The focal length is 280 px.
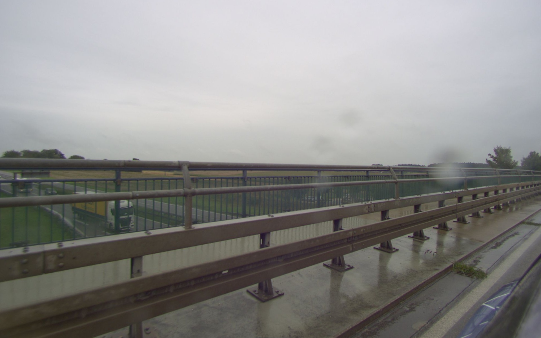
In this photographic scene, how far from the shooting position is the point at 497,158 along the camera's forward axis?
157 feet

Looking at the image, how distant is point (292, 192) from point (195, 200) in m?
2.57

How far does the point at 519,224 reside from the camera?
7.22 meters

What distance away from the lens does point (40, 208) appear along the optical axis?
3832 millimetres

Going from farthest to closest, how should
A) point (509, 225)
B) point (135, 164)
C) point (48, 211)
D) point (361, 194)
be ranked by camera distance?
1. point (361, 194)
2. point (509, 225)
3. point (48, 211)
4. point (135, 164)

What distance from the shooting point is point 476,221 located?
7158mm

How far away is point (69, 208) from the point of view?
161 inches

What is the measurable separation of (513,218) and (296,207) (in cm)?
626

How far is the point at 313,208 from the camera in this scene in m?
7.41

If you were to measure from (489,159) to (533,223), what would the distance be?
5121 centimetres

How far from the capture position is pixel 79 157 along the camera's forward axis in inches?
81.4

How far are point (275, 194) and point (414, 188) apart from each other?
7559 millimetres

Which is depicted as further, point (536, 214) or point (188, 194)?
point (536, 214)

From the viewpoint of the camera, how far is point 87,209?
4.21 m

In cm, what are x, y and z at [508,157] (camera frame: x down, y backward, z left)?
(-124, -4598, -3976)

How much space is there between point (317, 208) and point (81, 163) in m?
6.18

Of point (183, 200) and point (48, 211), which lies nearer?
point (48, 211)

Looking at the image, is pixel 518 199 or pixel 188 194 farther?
pixel 518 199

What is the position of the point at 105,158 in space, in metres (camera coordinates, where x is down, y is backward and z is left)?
(-0.05, -2.17, 1.25)

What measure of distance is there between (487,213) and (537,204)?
4.78 meters

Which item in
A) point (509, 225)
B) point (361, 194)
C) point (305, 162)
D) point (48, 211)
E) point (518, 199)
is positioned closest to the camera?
point (305, 162)

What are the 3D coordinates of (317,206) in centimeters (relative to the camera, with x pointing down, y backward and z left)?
(104, -749, -136)

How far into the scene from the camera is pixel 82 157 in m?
2.07
